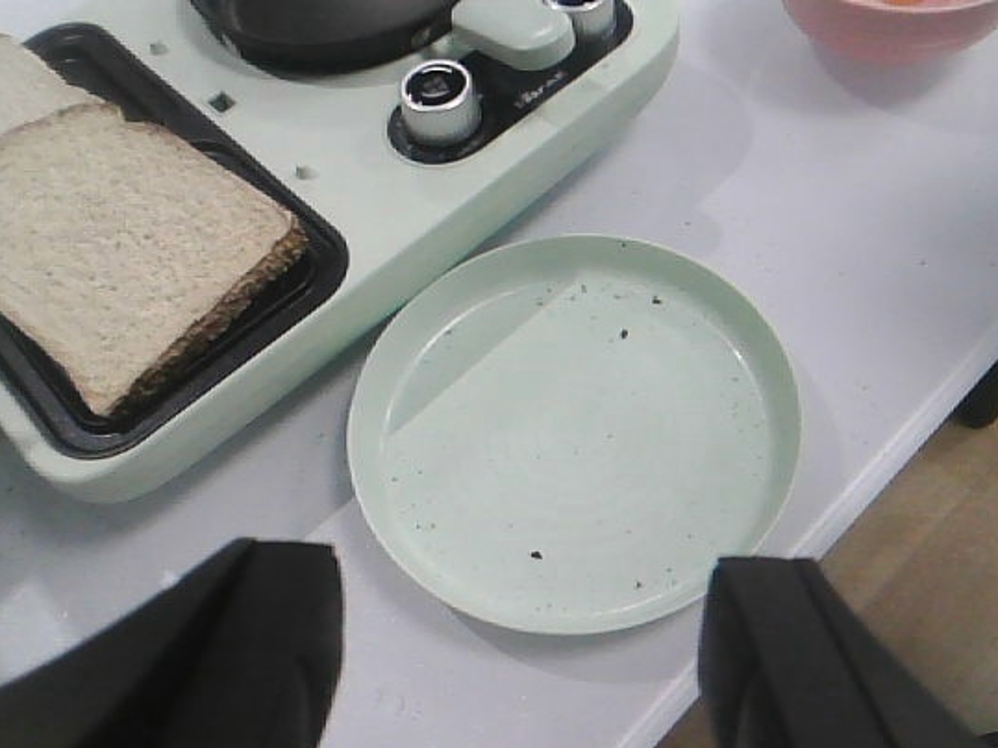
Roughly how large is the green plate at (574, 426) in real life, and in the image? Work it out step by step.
Actual span ≈ 18.2 cm
Edges: (349, 434), (798, 434)
Span in pixels = 798 - 349 = 449 px
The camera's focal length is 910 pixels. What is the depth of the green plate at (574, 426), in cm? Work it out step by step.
Depth = focal length · actual span / span in pixels = 910 · 18.2 / 449 = 36.9 cm
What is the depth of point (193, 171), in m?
0.382
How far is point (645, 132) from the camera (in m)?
0.473
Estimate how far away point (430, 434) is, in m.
0.389
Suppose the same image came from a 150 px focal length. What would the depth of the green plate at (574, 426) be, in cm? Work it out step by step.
Depth = focal length · actual span / span in pixels = 150 · 18.2 / 449 = 6.1 cm
